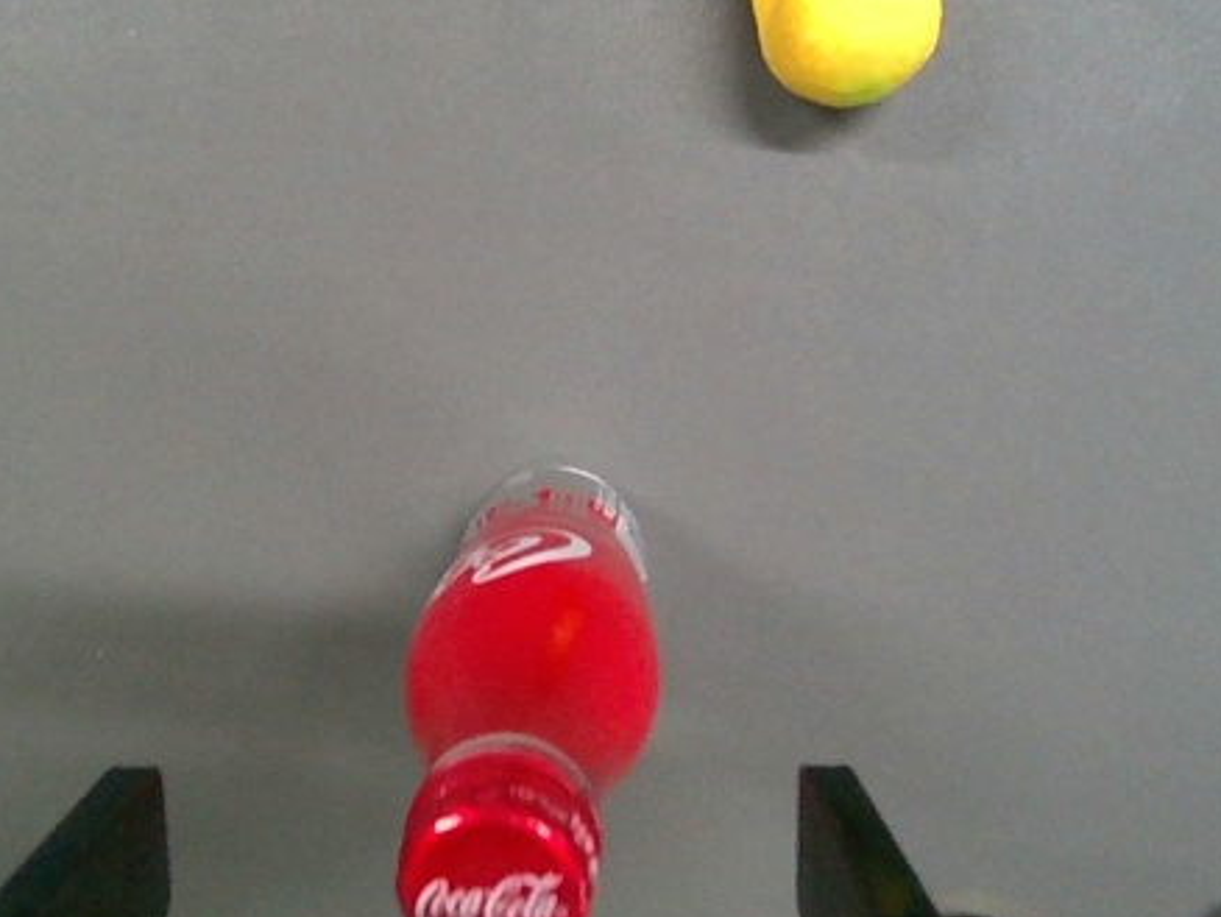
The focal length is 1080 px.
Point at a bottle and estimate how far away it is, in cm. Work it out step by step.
Pixel: (533, 667)
Edge pixels: (408, 718), (650, 730)
Span in pixels = √((650 − 408)² + (730 − 718)²) = 242 px
Real span ≈ 4.5 cm
Distance from the camera = focal length × real span ÷ span in pixels = 1080 × 4.5 ÷ 242 = 20.1 cm
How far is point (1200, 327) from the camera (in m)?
0.315
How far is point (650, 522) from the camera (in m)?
0.327
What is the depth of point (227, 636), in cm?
33.5
